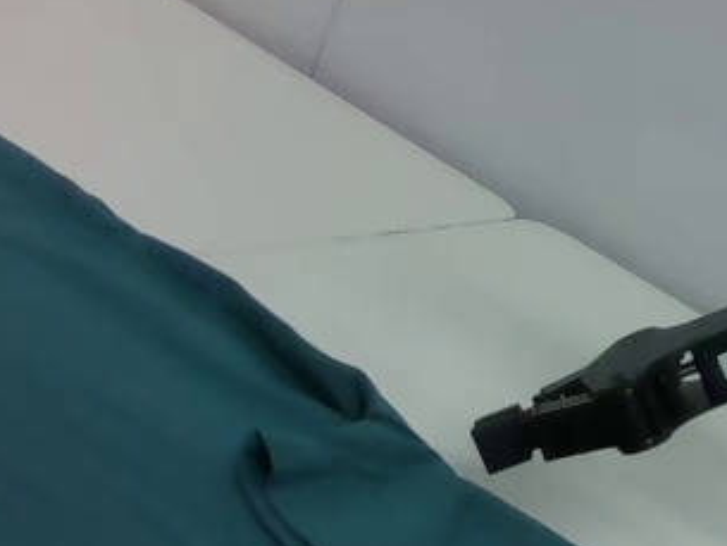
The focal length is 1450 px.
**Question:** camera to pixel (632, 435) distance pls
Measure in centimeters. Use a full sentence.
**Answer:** Pixel (632, 435) is at a depth of 51.4 cm.

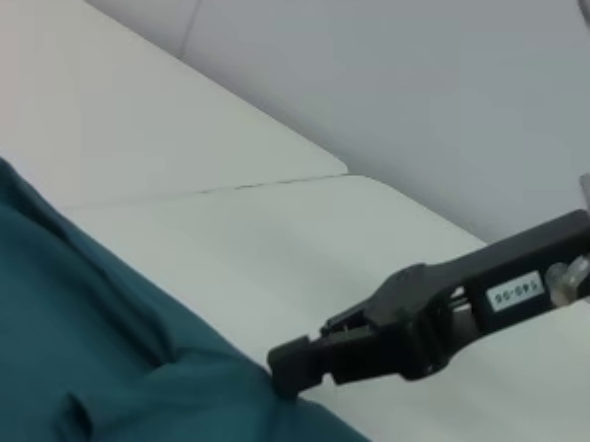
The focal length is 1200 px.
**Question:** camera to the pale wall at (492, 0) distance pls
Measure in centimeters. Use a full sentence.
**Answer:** The pale wall at (492, 0) is at a depth of 91.0 cm.

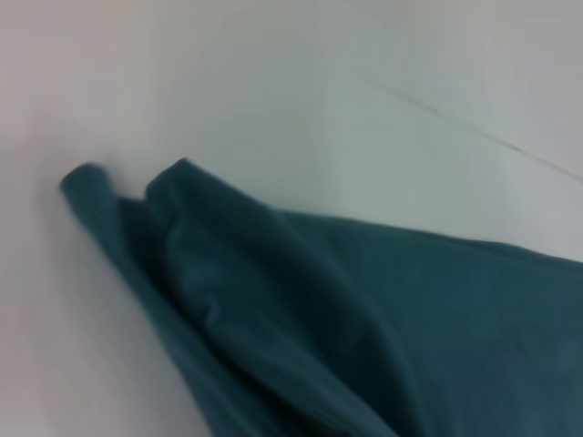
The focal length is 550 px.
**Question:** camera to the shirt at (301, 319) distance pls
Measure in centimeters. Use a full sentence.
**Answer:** The shirt at (301, 319) is at a depth of 28.5 cm.

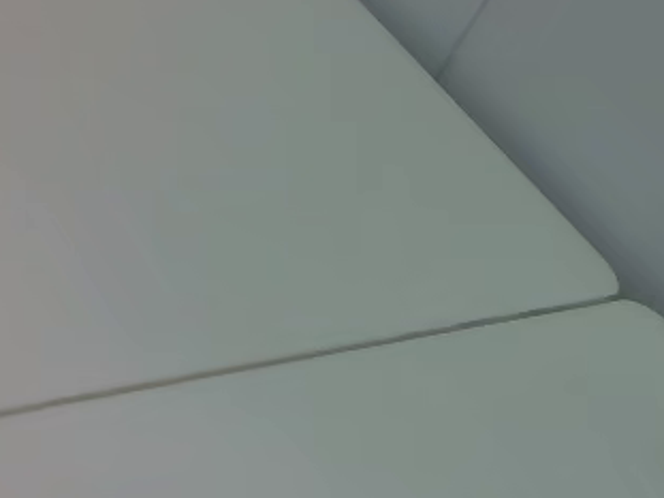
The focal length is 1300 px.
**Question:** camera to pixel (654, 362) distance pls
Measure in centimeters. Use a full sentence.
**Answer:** Pixel (654, 362) is at a depth of 69.5 cm.

